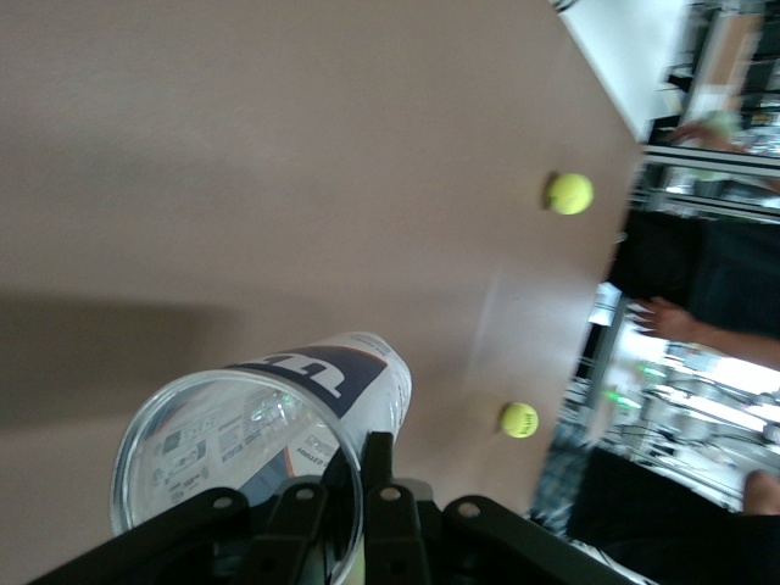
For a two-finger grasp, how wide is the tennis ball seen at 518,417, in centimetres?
7.2
